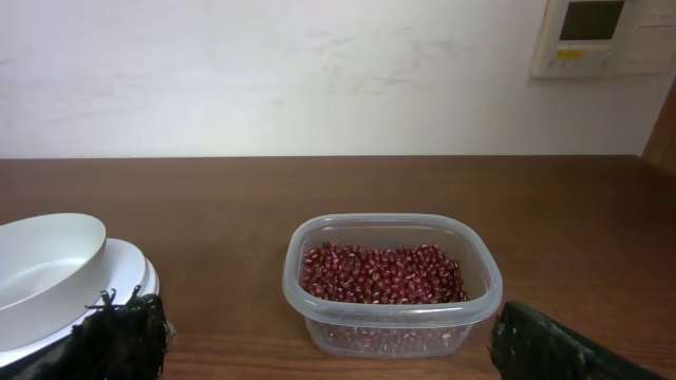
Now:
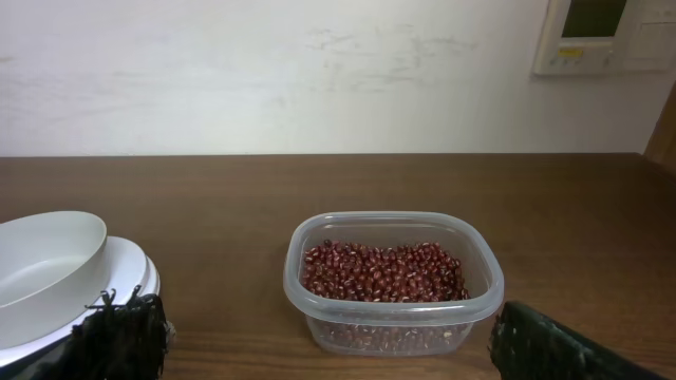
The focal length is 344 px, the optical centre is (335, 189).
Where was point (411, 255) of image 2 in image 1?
[410, 258]
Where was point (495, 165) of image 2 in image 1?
[494, 167]
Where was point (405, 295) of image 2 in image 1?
[403, 296]
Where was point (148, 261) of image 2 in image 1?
[147, 262]
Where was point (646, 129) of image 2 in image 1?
[644, 131]
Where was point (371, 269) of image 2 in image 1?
[370, 271]
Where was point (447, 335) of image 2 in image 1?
[446, 336]
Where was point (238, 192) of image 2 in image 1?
[237, 194]
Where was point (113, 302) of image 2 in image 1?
[113, 302]
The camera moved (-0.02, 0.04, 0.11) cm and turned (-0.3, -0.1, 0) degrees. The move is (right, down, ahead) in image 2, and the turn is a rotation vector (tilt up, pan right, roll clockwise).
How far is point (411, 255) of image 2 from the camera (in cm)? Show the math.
In image 1: (410, 258)
Lens distortion: small
Corrected for the turn = (410, 258) rotated by (0.3, 0.1, 0) degrees = (411, 256)
Shift in y = 256 - 255 = 1 px, too small to triangulate
Depth ≈ 31.0 cm
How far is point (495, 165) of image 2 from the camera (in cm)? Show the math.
In image 1: (494, 167)
Lens distortion: small
Corrected for the turn = (494, 167) rotated by (0.3, 0.1, 0) degrees = (495, 165)
Shift in x = 495 - 495 = 0 px, too small to triangulate
Depth ≈ 58.1 cm
